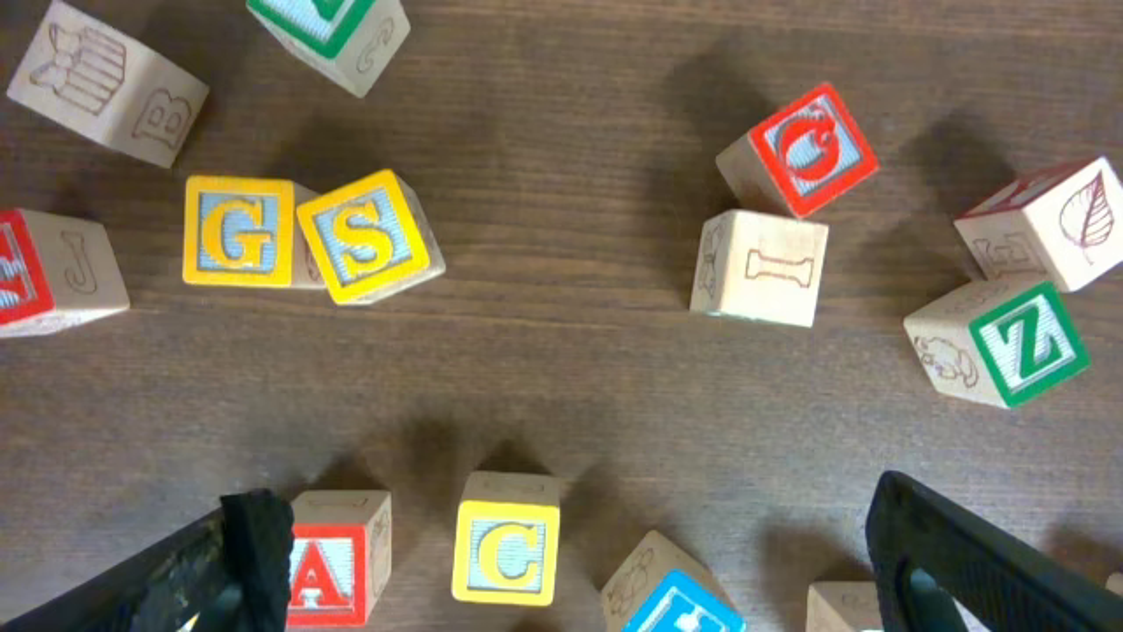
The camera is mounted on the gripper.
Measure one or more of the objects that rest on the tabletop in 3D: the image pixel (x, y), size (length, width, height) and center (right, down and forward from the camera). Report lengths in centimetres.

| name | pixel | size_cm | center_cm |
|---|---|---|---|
| wooden alphabet block | [507, 531] | [3.3, 3.0, 3.0] | [-1.7, 6.8, 18.1] |
| wooden alphabet block | [750, 264] | [3.3, 3.1, 3.1] | [6.0, -1.4, 18.2] |
| wooden alphabet block | [804, 157] | [3.4, 3.0, 3.1] | [7.2, -4.8, 18.2] |
| wooden alphabet block | [1008, 343] | [3.4, 3.3, 3.1] | [13.8, 0.8, 18.6] |

